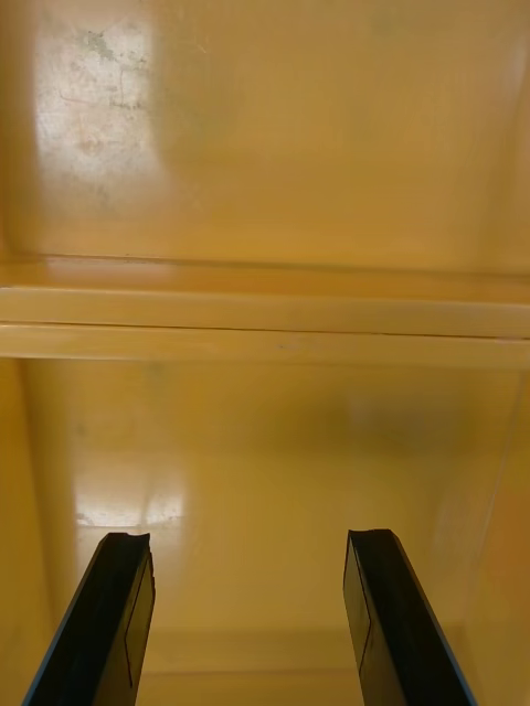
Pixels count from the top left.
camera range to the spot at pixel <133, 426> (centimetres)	26.2
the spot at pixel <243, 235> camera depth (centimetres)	23.2
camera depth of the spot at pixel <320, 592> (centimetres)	30.6
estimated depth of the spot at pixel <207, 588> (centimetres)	30.0
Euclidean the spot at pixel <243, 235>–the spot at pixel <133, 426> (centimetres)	13.1
